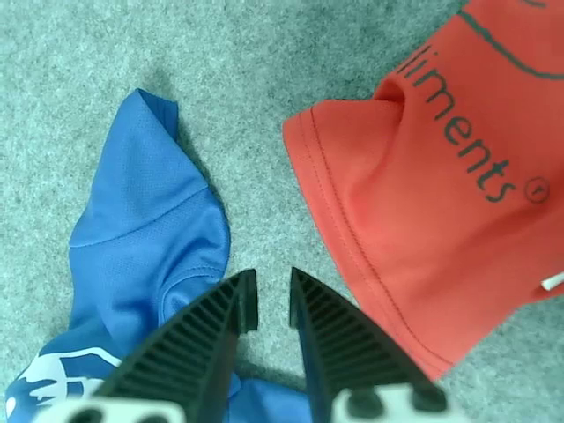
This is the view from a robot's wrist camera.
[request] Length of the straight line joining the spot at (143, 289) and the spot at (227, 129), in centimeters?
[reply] 10.4 centimetres
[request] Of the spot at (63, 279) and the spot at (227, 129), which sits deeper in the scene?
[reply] The spot at (63, 279)
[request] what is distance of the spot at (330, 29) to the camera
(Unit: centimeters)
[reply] 20.0 centimetres
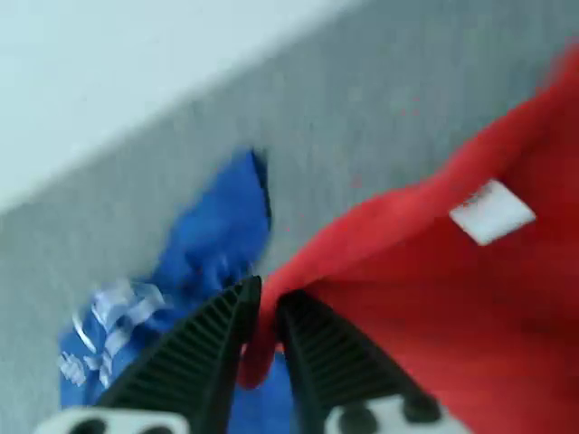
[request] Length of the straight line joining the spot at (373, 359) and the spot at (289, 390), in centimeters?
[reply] 22.4 centimetres
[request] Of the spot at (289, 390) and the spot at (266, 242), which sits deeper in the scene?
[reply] The spot at (266, 242)
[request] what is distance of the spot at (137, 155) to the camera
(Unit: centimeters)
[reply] 50.1 centimetres
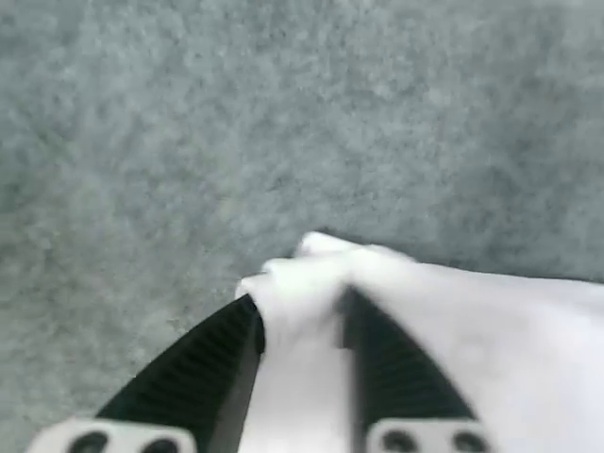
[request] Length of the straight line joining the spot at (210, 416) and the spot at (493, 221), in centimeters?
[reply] 9.8 centimetres
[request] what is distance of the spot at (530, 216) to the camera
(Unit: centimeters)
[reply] 13.2 centimetres
